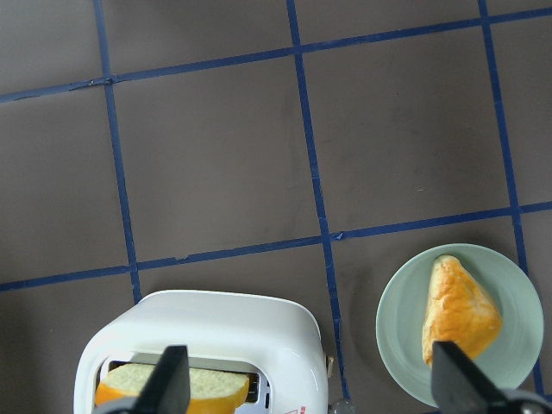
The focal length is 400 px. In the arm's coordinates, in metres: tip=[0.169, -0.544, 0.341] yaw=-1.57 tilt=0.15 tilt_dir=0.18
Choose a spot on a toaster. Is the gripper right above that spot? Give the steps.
Toaster: pixel (260, 336)
Going straight down, the gripper lands at: (296, 269)
Gap right in the picture ≈ -0.035 m
Gap up in the picture ≈ -0.045 m
Picture right, in the arm's axes = (cos(yaw), sin(yaw)) = (cos(-1.57), sin(-1.57)) = (0.001, -1.000)
Picture up, in the arm's axes = (-sin(yaw), cos(yaw)) = (1.000, 0.001)
Move = gap right · picture right + gap up · picture up = -0.035 · (0.001, -1.000) + (-0.045) · (1.000, 0.001) = (-0.045, 0.035) m
New position = tip + move = (0.169, -0.544) + (-0.045, 0.035) = (0.124, -0.509) m
Length of the move = √((-0.045)² + 0.035²) = 0.057 m
Lined up (within 0.02 m)? 0.057 ≥ 0.02, so no
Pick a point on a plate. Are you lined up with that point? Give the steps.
Plate: pixel (511, 357)
Going straight down, the gripper lands at: (296, 269)
Gap right in the picture ≈ 0.263 m
Gap up in the picture ≈ -0.114 m
Picture right, in the arm's axes = (cos(yaw), sin(yaw)) = (cos(-1.57), sin(-1.57)) = (0.001, -1.000)
Picture up, in the arm's axes = (-sin(yaw), cos(yaw)) = (1.000, 0.001)
Move = gap right · picture right + gap up · picture up = 0.263 · (0.001, -1.000) + (-0.114) · (1.000, 0.001) = (-0.114, -0.263) m
New position = tip + move = (0.169, -0.544) + (-0.114, -0.263) = (0.055, -0.807) m
Length of the move = √((-0.114)² + (-0.263)²) = 0.287 m
Lined up (within 0.02 m)? 0.287 ≥ 0.02, so no
